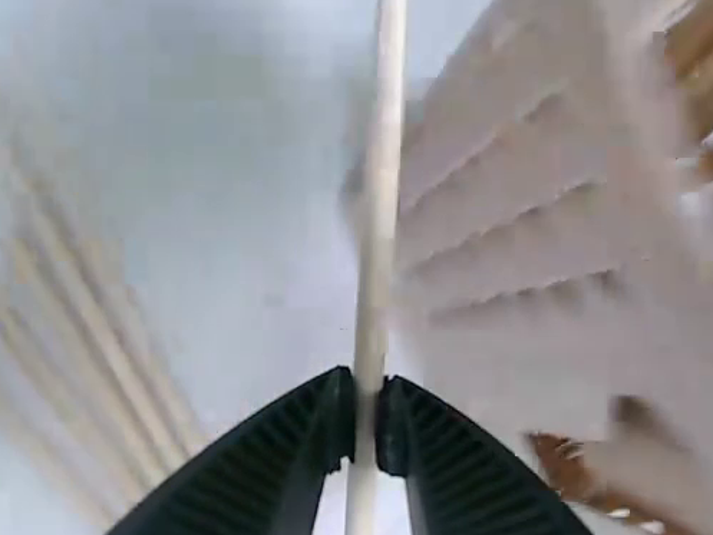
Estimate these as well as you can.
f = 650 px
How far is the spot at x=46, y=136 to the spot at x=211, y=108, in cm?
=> It's about 5.3 cm.
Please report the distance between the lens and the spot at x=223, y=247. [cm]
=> I'd estimate 22.6 cm.
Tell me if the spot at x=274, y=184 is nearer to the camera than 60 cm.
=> yes
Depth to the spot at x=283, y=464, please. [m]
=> Around 0.102 m.
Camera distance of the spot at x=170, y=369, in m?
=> Its depth is about 0.219 m.
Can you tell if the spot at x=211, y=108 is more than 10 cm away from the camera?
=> yes
